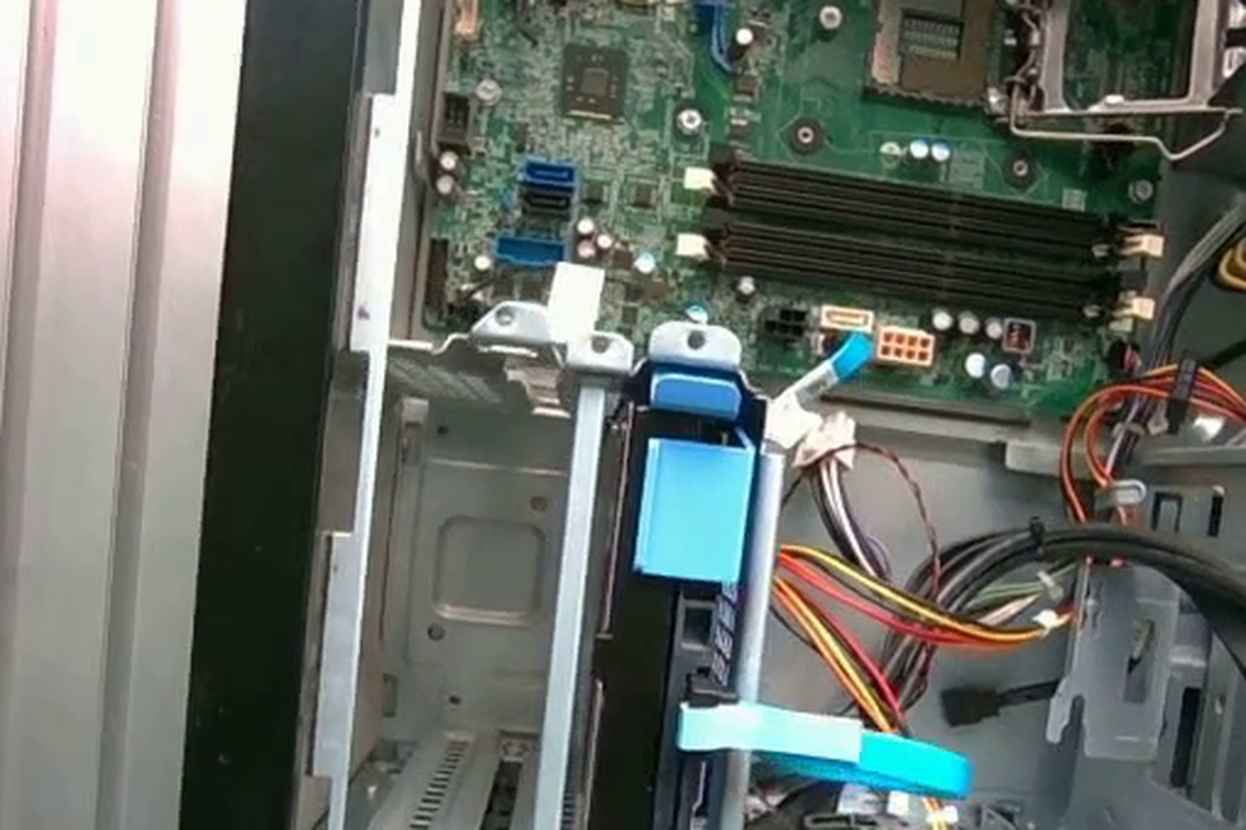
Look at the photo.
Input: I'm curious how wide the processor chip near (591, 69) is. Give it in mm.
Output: 21 millimeters
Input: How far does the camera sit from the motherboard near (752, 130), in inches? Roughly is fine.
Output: 13 inches
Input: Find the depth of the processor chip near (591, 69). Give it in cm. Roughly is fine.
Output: 31 centimeters
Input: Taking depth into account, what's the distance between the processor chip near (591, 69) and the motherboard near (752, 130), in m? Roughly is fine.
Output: 0.06 meters
